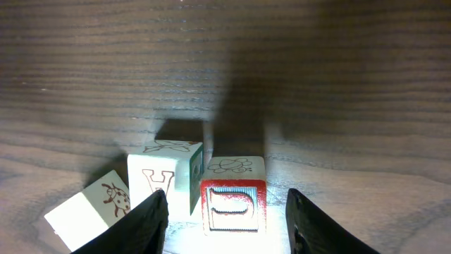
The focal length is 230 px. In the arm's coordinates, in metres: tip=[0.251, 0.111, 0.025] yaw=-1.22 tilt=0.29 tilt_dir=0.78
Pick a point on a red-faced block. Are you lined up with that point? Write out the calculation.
Red-faced block: at (232, 205)
Going straight down, the gripper lands at: (225, 201)
Offset right in the image ≈ 0.003 m
Offset up in the image ≈ -0.002 m
Image right, in the arm's axes = (cos(yaw), sin(yaw)) = (cos(-1.22), sin(-1.22)) = (0.344, -0.939)
Image up, in the arm's axes = (-sin(yaw), cos(yaw)) = (0.939, 0.344)
Move = offset right * image right + offset up * image up = 0.003 * (0.344, -0.939) + (-0.002) * (0.939, 0.344) = (-0.001, -0.004) m
New position = tip + move = (0.251, 0.111) + (-0.001, -0.004) = (0.250, 0.107) m
Distance to move = sqrt((-0.001)^2 + (-0.004)^2) = 0.004 m
Lined up (within 0.02 m)? 0.004 < 0.02, so yes
